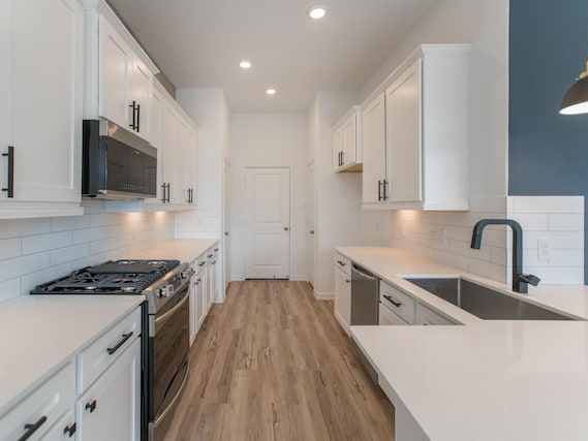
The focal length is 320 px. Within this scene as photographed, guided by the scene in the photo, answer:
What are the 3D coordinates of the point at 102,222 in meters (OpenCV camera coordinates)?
(-1.43, 0.01, 2.33)

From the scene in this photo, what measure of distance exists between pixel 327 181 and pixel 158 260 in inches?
111

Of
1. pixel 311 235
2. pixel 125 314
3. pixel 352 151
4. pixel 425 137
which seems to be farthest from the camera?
pixel 311 235

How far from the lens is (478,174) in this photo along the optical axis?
2.12 metres

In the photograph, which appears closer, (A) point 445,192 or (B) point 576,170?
(B) point 576,170

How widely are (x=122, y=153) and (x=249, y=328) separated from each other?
7.76ft

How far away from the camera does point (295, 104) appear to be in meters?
5.20

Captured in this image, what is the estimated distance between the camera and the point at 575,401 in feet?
2.36

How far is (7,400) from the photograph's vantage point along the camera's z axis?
723 mm

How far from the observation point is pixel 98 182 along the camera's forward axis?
1.56 meters

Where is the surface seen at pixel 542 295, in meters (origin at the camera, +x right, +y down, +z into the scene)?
(1.22, 0.37, 1.63)

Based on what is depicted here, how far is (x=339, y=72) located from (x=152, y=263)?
317 cm

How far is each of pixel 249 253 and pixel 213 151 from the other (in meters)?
2.15

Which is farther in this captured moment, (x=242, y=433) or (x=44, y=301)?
(x=242, y=433)

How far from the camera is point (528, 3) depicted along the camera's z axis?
1.83 m

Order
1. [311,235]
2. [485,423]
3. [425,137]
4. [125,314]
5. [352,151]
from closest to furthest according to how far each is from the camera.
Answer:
[485,423], [125,314], [425,137], [352,151], [311,235]

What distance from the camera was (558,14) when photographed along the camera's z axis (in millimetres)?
1815

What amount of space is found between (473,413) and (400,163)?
6.80 ft

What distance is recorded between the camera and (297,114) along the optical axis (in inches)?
225

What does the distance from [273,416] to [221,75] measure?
3721 mm

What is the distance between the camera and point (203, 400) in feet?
7.16

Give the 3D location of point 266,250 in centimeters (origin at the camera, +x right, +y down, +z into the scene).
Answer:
(-52, 55, 582)

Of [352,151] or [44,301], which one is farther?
[352,151]
